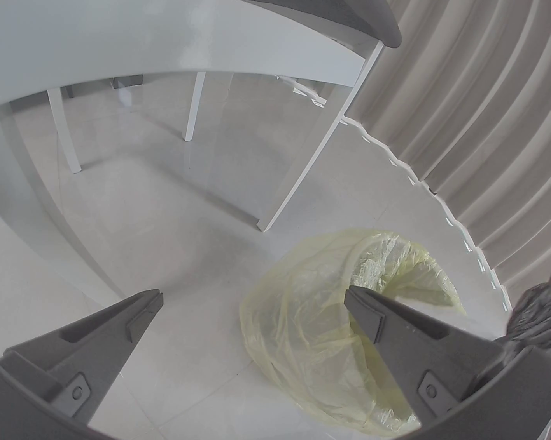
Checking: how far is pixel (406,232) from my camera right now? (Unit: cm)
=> 75.8 cm
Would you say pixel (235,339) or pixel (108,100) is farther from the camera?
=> pixel (108,100)
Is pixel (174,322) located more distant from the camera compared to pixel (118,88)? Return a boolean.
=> false
